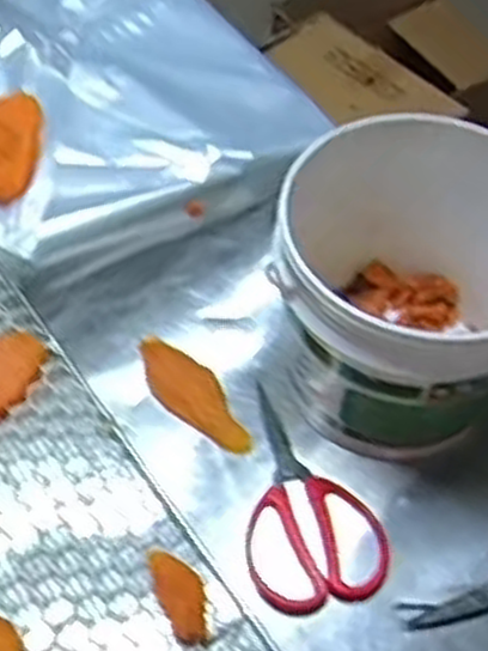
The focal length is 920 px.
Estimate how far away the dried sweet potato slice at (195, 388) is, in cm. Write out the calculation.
Edge pixels: (142, 360), (251, 436)
True span across the line of sight ~ 10.4 cm
Span in pixels = sqrt((251 - 142)**2 + (436 - 360)**2) = 133 px
Distance from the camera = focal length * true span / span in pixels = 920 * 10.4 / 133 = 71.9 cm
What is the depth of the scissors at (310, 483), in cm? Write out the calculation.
Edge pixels: (257, 383), (369, 597)
True span across the line of sight ~ 17.6 cm
Span in pixels = sqrt((369 - 257)**2 + (597 - 383)**2) = 242 px
Distance from the camera = focal length * true span / span in pixels = 920 * 17.6 / 242 = 66.9 cm
